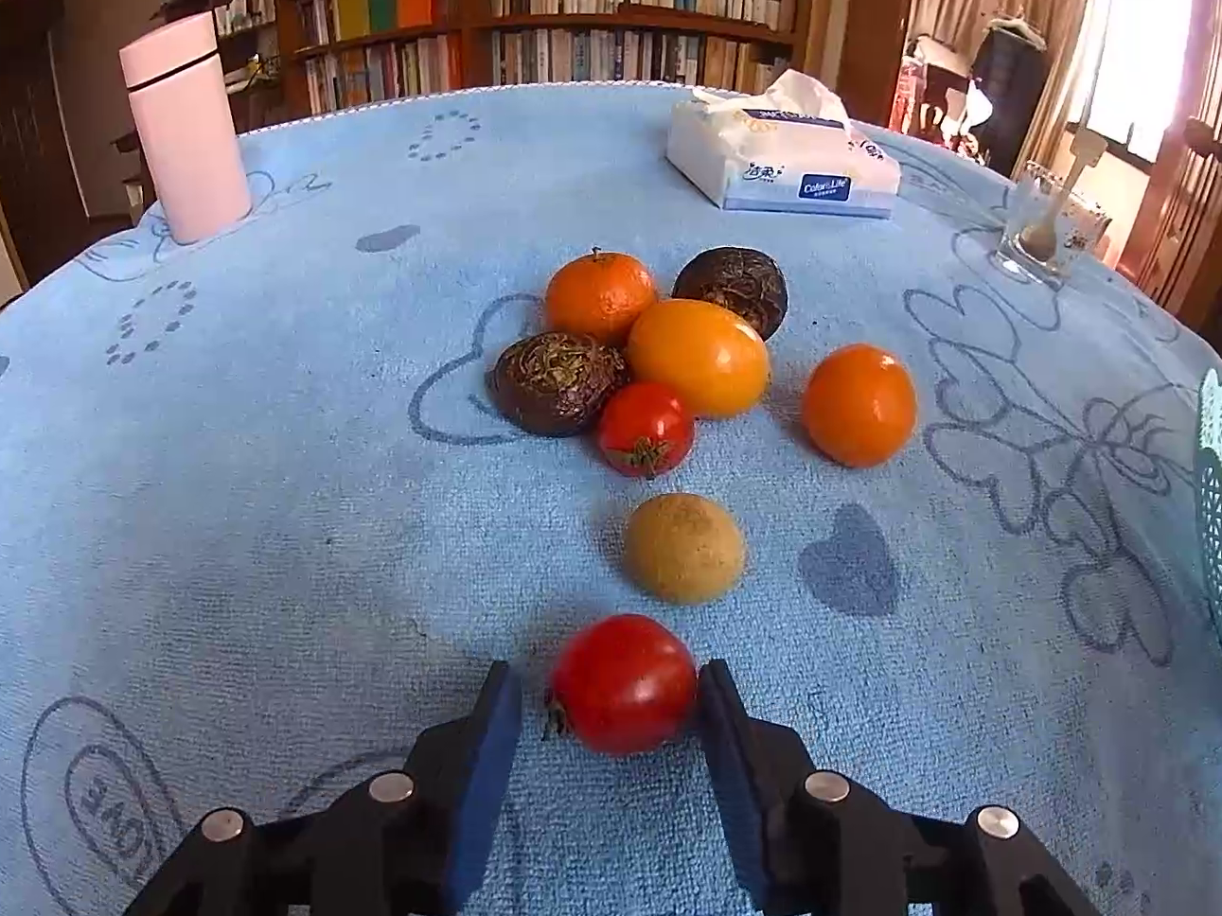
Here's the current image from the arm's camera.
- Is it the round red tomato or the yellow-orange oval fruit that's closer to the camera?
- the round red tomato
- Is it the tissue pack or the lone orange that's closer to the camera?
- the lone orange
- Is it the pale blue towelling cloth or the white tumbler that's closer to the camera?
- the pale blue towelling cloth
- Measure the pale blue towelling cloth at (x=237, y=491) to the tissue pack at (x=781, y=155), straight line. Measure in cm.
- 30.1 cm
- Measure the width of the round red tomato from the image. Measure in cm.
- 2.8 cm
